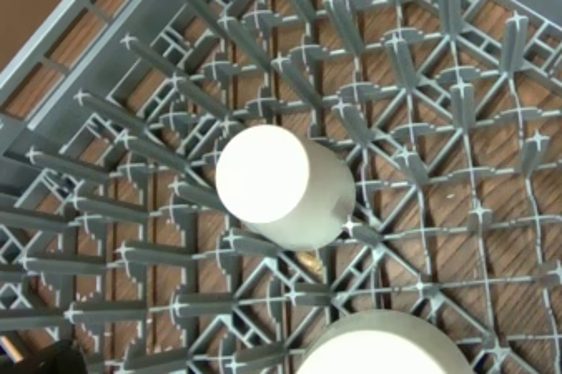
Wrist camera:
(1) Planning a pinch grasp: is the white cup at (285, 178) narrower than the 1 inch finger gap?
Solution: No
